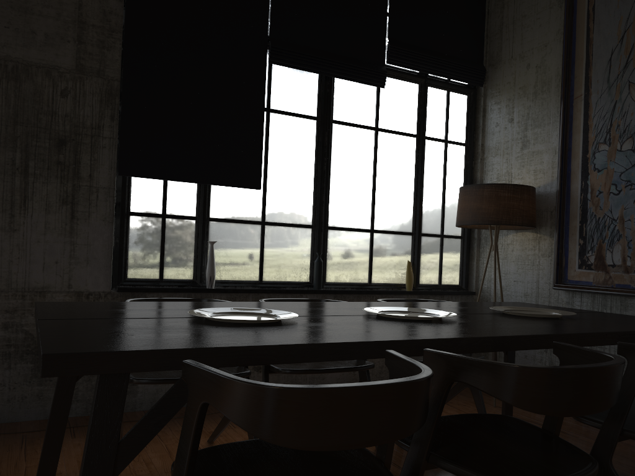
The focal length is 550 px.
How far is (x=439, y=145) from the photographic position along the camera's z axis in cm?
597

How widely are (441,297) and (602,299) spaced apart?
159 cm

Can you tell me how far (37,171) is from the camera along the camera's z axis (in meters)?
4.07

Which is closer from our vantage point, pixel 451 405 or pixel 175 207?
pixel 175 207

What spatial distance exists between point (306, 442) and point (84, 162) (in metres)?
3.54

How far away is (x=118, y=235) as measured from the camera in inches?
174

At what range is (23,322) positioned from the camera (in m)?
4.05

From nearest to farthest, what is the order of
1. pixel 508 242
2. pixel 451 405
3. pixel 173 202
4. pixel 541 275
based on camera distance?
pixel 173 202
pixel 451 405
pixel 541 275
pixel 508 242

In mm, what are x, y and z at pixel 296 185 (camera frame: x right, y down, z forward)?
(-196, -666, 5177)

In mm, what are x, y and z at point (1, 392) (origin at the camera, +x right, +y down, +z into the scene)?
(-2295, 995, 3992)

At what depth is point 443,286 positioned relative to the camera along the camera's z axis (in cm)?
601

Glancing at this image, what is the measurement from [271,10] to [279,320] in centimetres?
342

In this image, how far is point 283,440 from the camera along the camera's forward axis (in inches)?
54.4

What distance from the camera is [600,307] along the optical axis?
4.80 m

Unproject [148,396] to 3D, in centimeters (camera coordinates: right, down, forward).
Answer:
(-138, 115, 448)

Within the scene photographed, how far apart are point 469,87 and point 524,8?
36.5 inches

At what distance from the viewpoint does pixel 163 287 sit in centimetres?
457

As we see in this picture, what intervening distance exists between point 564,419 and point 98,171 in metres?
4.38

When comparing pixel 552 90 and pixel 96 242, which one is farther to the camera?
pixel 552 90

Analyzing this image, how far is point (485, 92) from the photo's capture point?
6120 mm

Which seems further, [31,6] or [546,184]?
[546,184]

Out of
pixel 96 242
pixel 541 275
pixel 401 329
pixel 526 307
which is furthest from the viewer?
pixel 541 275

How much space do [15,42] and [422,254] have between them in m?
4.12
